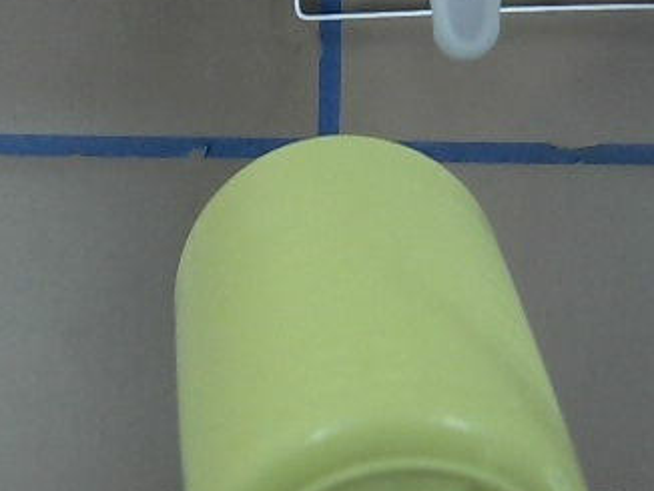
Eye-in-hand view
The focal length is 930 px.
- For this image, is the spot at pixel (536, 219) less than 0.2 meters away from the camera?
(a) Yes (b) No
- b
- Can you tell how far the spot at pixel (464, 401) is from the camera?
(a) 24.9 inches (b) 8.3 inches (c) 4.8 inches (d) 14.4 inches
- c
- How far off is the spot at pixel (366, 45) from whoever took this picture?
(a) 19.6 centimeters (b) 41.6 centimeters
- b
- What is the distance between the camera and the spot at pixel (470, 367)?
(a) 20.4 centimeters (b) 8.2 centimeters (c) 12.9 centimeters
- c
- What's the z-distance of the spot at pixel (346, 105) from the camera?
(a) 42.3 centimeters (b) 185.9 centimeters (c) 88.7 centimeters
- a
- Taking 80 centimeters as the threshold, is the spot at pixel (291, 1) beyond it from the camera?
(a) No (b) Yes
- a
